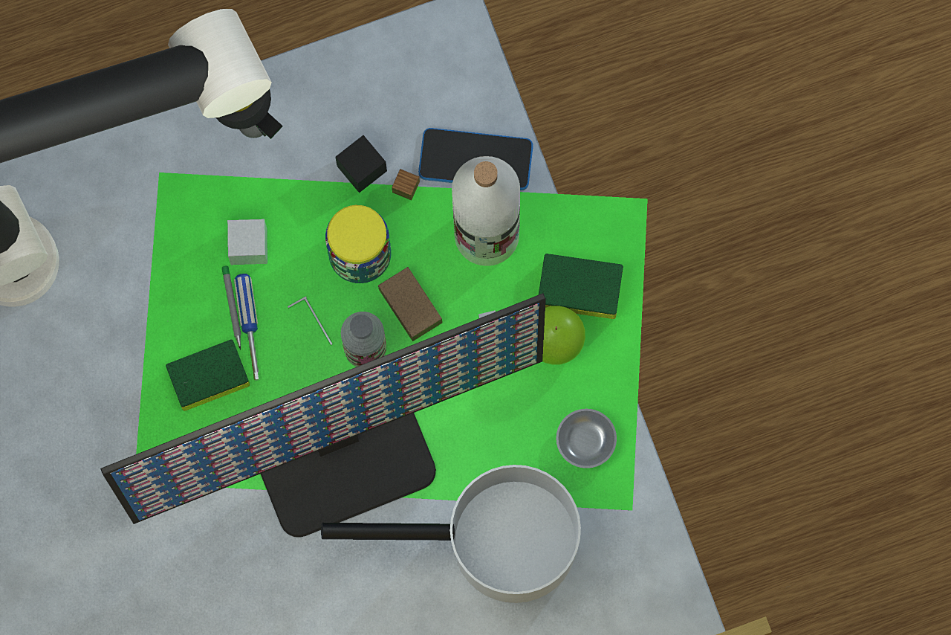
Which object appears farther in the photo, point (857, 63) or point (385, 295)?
point (857, 63)

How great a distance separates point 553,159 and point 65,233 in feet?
3.680

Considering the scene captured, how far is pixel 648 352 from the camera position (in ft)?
17.856

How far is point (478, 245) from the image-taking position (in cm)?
451.8

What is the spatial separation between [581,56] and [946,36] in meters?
0.595

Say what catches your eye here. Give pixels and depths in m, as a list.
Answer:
- bottle (486, 210): 4.377 m

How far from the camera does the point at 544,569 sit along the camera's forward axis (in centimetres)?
452.1

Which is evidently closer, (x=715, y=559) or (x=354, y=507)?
(x=354, y=507)

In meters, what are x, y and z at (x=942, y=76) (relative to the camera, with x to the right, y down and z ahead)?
(0.757, -0.389, 5.542)

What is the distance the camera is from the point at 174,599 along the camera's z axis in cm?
452.0

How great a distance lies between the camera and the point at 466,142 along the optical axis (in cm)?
465.1

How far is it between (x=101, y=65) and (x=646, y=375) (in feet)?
3.346

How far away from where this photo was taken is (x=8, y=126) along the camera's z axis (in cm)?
407.1

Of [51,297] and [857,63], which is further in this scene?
[857,63]

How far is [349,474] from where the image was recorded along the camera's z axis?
4.546 metres

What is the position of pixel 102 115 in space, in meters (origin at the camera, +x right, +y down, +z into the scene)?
(-0.450, -0.244, 4.132)

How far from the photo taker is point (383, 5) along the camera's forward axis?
18.299 ft

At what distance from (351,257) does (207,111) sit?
37.5 centimetres
